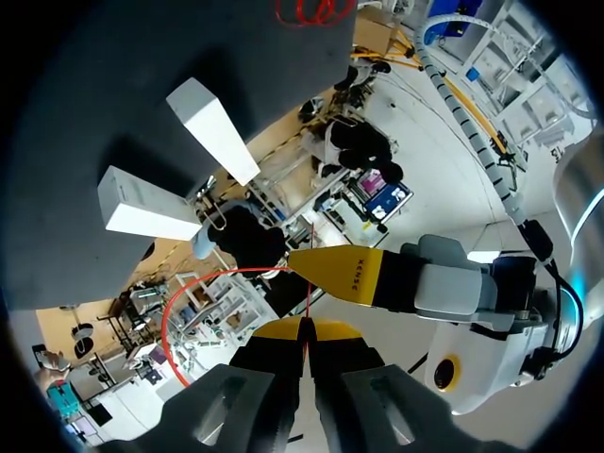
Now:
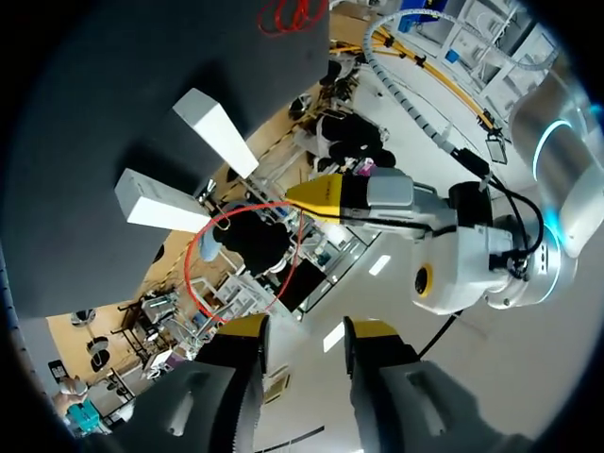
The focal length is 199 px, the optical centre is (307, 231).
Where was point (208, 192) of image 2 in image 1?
[206, 188]
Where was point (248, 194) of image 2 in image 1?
[248, 194]
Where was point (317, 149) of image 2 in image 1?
[323, 155]
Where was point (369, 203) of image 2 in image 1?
[416, 306]
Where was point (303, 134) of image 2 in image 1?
[311, 138]
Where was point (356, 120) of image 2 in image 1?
[367, 129]
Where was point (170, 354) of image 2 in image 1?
[154, 347]
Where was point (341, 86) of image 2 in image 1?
[354, 92]
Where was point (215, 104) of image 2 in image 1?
[213, 99]
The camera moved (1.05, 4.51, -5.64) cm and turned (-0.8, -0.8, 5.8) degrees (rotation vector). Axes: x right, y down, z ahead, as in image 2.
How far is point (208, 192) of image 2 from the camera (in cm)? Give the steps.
In image 1: (206, 188)
Lens distortion: too large to triangulate
Depth by eye ≈ 173.0 cm
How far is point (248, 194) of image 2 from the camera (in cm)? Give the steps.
In image 1: (248, 194)
Lens distortion: small
With the camera's turn undone = (248, 194) rotated by (0.8, 0.8, -5.8) degrees = (247, 197)
Parallax in y = 197 - 194 = 3 px, too small to triangulate
Depth by eye ≈ 256.3 cm
